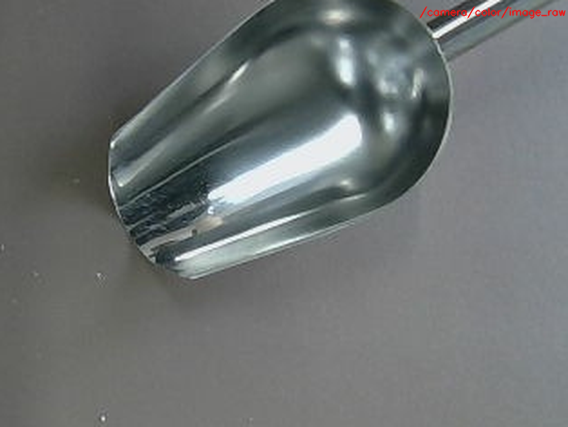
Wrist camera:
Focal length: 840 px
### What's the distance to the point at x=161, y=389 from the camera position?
0.36 m.

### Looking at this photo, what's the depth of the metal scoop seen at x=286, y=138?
0.36 m.

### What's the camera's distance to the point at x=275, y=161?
0.36 m.

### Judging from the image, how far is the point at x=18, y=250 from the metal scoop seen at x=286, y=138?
0.13 m.

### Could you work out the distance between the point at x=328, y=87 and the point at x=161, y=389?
0.15 m.

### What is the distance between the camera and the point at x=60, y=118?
0.37 m.

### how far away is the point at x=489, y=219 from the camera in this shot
0.39 m.

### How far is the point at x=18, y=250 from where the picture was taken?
0.36 m.

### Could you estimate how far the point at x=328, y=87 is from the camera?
0.36 m.

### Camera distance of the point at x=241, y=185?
0.36 m.

